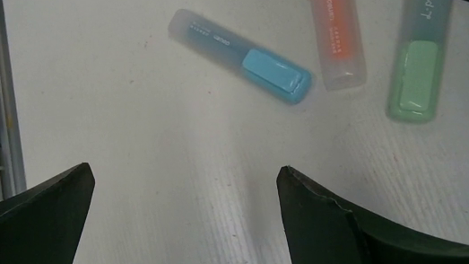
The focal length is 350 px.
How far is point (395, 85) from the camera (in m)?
0.208
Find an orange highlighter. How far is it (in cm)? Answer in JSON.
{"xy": [343, 67], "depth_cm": 22.0}
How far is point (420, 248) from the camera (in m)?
0.066
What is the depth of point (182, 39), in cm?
28.2
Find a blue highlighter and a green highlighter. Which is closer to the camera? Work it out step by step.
Blue highlighter: pixel (285, 80), depth: about 22.8 cm
Green highlighter: pixel (415, 85), depth: about 19.8 cm
Depths: 19.8 < 22.8
Answer: green highlighter
